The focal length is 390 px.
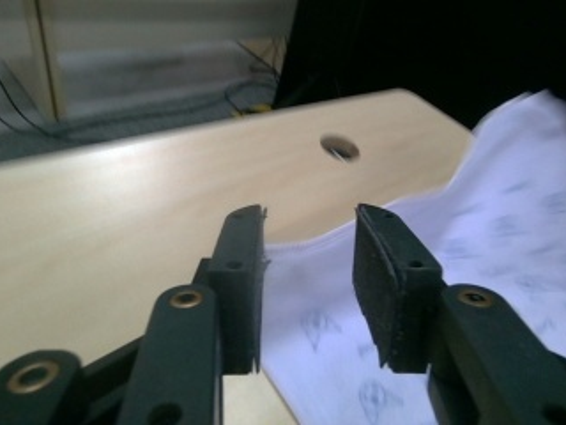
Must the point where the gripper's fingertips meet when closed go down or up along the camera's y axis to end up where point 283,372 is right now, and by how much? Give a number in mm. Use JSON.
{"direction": "down", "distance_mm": 97}

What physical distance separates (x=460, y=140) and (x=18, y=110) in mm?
1403

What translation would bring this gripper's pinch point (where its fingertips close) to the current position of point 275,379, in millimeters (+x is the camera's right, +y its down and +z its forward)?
(-12, 99, 130)

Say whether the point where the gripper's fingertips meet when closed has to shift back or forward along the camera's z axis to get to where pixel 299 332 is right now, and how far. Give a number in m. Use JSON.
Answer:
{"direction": "forward", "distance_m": 0.159}

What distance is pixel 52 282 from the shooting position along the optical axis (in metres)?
0.251

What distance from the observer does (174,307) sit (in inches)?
2.60

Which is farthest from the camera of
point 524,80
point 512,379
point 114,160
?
point 524,80

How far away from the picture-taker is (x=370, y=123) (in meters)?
0.525

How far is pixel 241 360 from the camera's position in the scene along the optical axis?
0.078 metres

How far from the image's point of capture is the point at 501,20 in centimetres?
103.3

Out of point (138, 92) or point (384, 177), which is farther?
point (138, 92)

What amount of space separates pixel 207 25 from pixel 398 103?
4.025ft

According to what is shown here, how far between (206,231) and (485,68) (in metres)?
1.100

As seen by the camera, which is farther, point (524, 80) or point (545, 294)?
point (524, 80)

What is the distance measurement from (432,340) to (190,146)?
0.350m

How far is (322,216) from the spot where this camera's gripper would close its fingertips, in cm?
25.5

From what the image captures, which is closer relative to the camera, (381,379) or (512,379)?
(512,379)

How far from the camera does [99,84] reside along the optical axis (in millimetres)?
1573

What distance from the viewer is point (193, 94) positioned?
1706 mm

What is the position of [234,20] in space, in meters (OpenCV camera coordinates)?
(-0.209, -0.818, 1.627)

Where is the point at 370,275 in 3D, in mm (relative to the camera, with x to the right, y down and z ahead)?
(21, 15, 91)

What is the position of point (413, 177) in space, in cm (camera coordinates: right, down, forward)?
(15.2, -4.0, 45.5)

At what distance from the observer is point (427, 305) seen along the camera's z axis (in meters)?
0.075

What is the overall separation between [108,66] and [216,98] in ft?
1.628

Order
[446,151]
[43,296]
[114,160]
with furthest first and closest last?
[446,151], [114,160], [43,296]

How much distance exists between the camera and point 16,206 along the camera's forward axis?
0.933 ft

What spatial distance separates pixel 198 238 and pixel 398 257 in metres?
0.248
